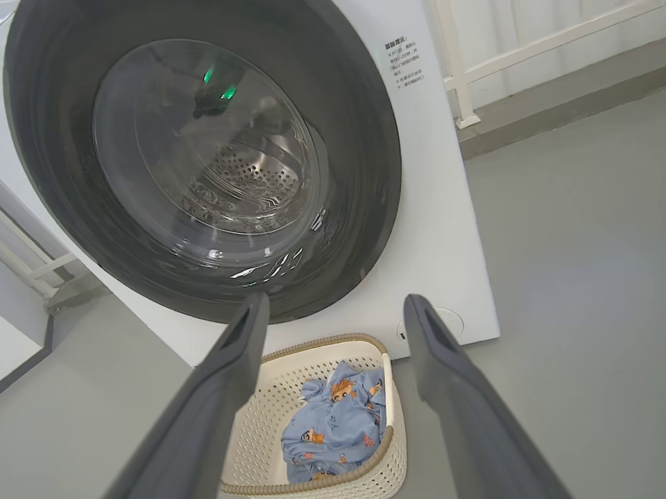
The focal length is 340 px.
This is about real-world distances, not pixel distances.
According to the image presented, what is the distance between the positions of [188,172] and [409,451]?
1.664ft

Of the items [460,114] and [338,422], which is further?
[460,114]

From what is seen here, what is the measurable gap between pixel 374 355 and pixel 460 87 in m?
0.92

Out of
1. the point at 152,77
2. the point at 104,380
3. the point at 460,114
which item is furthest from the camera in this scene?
the point at 460,114

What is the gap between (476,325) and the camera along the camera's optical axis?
549 mm

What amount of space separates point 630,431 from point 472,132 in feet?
2.96

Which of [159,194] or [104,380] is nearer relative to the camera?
[159,194]

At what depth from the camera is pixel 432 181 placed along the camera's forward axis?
0.41 meters

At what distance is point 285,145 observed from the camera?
0.44 m

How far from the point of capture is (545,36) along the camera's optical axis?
1023 mm

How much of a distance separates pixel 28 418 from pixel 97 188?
3.391ft

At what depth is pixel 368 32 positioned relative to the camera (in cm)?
32.7

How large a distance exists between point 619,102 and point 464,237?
924 millimetres

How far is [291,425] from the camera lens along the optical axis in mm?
548

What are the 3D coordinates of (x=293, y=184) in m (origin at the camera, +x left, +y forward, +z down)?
(0.056, 0.474, -0.089)

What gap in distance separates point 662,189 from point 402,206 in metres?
0.62

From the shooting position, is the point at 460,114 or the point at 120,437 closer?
the point at 120,437

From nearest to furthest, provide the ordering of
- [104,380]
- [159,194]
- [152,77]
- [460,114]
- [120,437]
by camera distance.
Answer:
[152,77]
[159,194]
[120,437]
[104,380]
[460,114]

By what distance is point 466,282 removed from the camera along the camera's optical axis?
0.50 m

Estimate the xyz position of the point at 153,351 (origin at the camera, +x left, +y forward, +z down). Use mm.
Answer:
(525, 989, 300)

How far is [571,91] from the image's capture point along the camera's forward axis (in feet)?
3.40

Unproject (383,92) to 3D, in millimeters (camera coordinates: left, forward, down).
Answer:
(-48, 331, -150)

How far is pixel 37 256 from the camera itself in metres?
1.60
